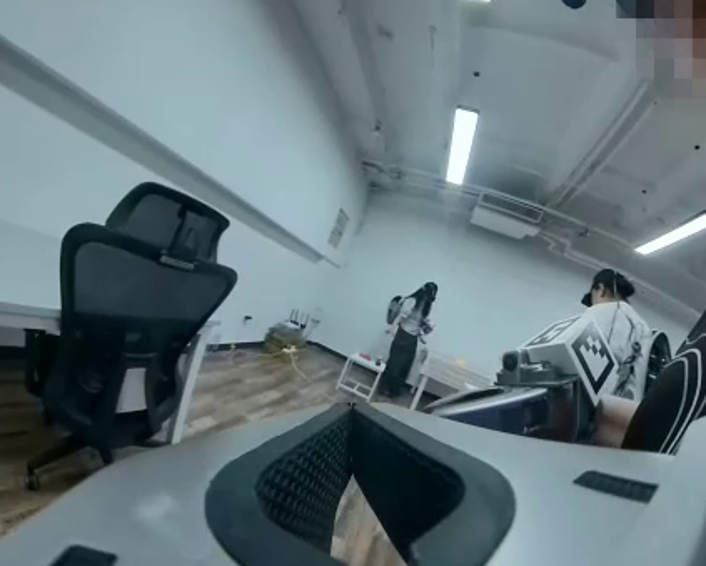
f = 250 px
[request] Is the point at x=478, y=166 out past 7 m from the camera? Return a boolean.
[reply] False
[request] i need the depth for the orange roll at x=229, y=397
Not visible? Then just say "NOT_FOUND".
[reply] NOT_FOUND
[request] Can you see a chair? Return a boolean.
[reply] True
[request] If I drew a straight line from the point at x=256, y=131 to the point at x=149, y=252, how long would it be?
[reply] Approx. 1.74 m.
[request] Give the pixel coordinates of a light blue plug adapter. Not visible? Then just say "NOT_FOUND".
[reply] NOT_FOUND
